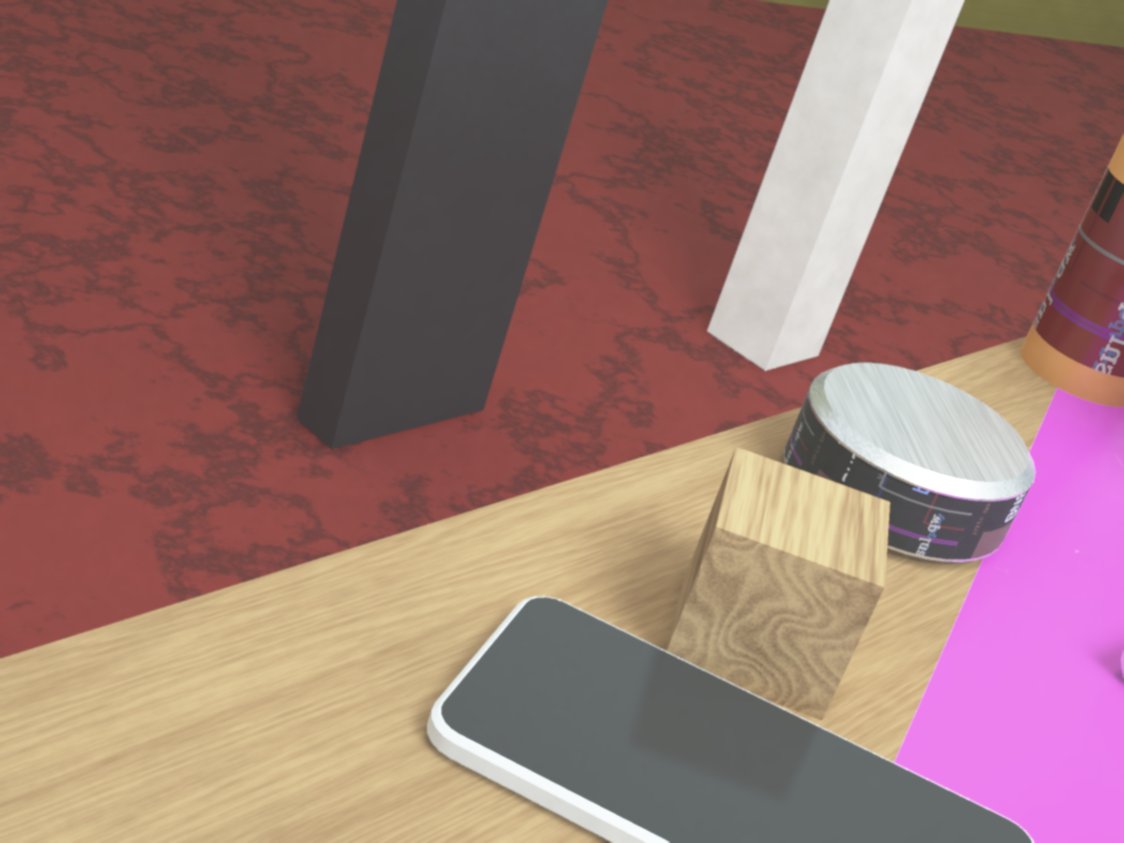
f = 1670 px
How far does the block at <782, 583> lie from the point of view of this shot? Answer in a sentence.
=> The block at <782, 583> sits about 18.4 inches away.
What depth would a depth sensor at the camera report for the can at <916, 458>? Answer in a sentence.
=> I'd estimate 22.4 inches.
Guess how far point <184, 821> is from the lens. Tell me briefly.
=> Maybe 15.1 inches.
